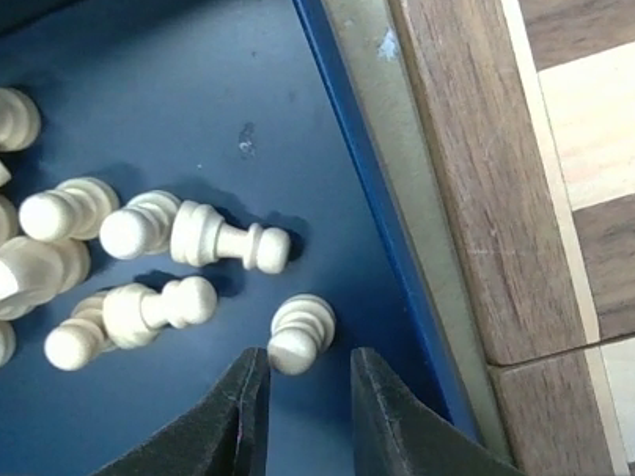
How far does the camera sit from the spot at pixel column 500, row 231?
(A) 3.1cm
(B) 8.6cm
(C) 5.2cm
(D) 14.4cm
(D)
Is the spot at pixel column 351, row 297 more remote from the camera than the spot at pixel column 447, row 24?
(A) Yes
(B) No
(A)
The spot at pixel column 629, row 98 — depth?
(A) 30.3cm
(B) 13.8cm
(B)
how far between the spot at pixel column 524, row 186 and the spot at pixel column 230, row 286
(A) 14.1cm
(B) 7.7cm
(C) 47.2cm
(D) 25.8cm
(B)
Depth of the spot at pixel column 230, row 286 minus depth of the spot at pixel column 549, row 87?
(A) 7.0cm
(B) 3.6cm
(B)
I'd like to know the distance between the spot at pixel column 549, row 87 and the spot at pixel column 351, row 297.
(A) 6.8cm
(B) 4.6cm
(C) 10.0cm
(A)
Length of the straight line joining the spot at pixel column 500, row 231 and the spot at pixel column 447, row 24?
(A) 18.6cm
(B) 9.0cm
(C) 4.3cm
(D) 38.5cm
(C)
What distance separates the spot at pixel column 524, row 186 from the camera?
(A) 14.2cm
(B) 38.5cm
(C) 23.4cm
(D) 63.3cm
(A)
